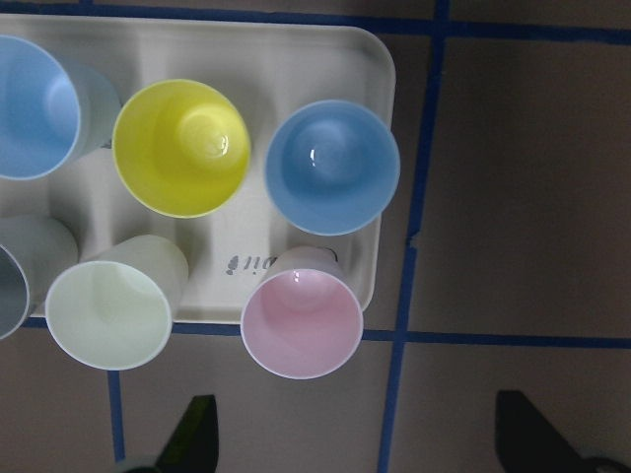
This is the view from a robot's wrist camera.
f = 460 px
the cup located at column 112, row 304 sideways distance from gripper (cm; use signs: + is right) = -16
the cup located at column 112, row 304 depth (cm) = 34
